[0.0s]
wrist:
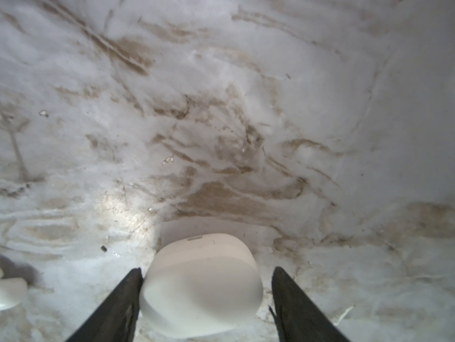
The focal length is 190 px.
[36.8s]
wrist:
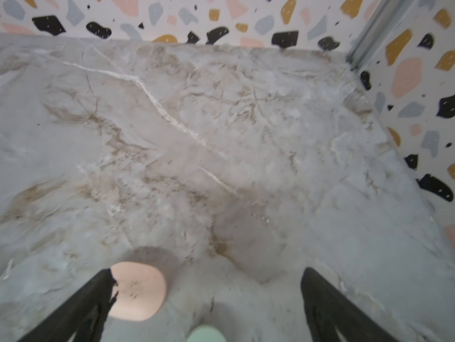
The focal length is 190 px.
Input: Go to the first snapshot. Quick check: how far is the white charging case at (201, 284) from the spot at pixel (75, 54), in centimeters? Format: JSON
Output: {"value_cm": 11.5}
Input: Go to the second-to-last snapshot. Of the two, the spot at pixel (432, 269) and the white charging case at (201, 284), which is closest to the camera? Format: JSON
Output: {"value": "white charging case at (201, 284)"}
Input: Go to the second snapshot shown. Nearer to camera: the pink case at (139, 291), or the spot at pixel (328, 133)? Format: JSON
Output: {"value": "pink case at (139, 291)"}
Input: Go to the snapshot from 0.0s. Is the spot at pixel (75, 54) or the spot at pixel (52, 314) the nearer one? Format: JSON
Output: {"value": "spot at pixel (75, 54)"}
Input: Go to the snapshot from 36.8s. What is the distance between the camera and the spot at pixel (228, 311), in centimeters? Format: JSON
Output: {"value_cm": 18.7}
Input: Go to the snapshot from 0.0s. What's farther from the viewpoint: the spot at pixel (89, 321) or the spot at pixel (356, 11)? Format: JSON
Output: {"value": "spot at pixel (356, 11)"}
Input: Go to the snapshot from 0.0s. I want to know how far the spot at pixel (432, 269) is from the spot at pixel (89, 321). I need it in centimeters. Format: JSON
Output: {"value_cm": 18.7}
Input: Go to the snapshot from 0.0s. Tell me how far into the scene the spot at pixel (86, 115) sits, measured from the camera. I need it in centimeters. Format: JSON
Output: {"value_cm": 8.8}
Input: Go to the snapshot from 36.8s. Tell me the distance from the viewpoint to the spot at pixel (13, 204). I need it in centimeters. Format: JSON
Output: {"value_cm": 19.6}
